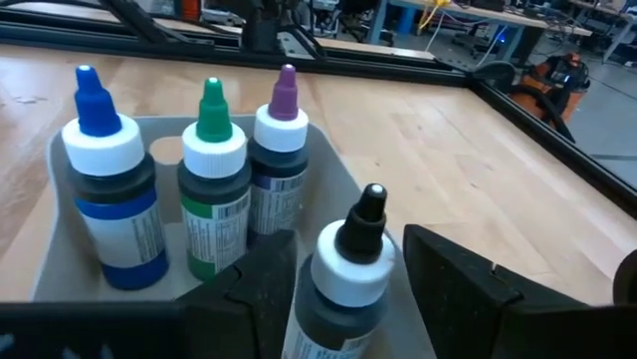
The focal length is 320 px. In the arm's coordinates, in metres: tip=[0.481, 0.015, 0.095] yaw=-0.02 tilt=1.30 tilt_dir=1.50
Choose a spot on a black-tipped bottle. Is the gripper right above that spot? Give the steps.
Black-tipped bottle: pixel (350, 269)
Where the gripper would land: (350, 235)
Error right in the image ~ -0.002 m
Error up in the image ~ -0.015 m
Image right, in the arm's axes = (cos(yaw), sin(yaw)) = (cos(-0.02), sin(-0.02)) = (1.000, -0.020)
Image up, in the arm's axes = (-sin(yaw), cos(yaw)) = (0.020, 1.000)
Move = error right * image right + error up * image up = -0.002 * (1.000, -0.020) + (-0.015) * (0.020, 1.000) = (-0.002, -0.015) m
Goal = tip + move = (0.481, 0.015) + (-0.002, -0.015) = (0.479, 0.000) m
Distance to move = sqrt((-0.002)**2 + (-0.015)**2) = 0.015 m
Lined up (within 0.02 m)? 0.015 < 0.02, so yes
